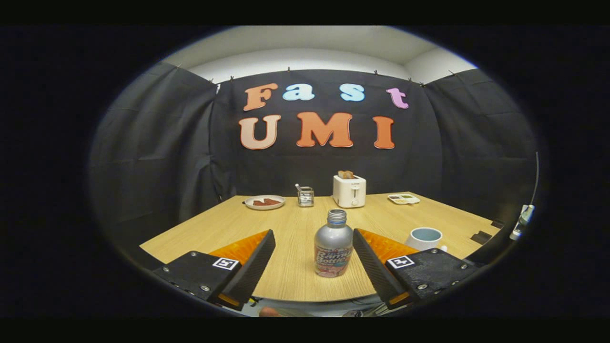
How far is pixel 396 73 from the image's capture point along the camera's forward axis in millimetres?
772

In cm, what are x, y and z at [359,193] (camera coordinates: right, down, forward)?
(21.5, 7.5, 62.0)

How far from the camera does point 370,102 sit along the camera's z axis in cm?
78.5

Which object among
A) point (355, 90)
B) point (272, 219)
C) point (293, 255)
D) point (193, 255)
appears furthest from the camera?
point (355, 90)

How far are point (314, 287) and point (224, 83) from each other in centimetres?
132.2

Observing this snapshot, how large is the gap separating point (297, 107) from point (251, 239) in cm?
87.2

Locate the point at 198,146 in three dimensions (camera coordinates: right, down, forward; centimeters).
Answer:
(-67.9, -22.9, 78.4)

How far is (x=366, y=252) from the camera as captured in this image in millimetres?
98

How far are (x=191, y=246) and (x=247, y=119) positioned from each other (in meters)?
0.83

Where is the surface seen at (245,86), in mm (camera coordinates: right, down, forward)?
(-411, -692, 806)

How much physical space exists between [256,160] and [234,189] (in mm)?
258

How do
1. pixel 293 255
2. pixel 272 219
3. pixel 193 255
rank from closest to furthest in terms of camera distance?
pixel 193 255 < pixel 293 255 < pixel 272 219

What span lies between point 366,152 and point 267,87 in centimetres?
76.4

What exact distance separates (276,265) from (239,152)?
787 millimetres

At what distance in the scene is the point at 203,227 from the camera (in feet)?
1.45

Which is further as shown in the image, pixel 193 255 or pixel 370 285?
pixel 370 285

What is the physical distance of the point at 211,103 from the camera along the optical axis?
2.689 ft

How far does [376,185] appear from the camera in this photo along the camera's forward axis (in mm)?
852

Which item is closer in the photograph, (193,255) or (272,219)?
(193,255)

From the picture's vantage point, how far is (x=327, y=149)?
0.84 metres

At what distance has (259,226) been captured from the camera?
1.584 ft

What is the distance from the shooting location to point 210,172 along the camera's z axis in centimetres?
87.3

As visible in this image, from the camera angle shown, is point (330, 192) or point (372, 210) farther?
point (330, 192)
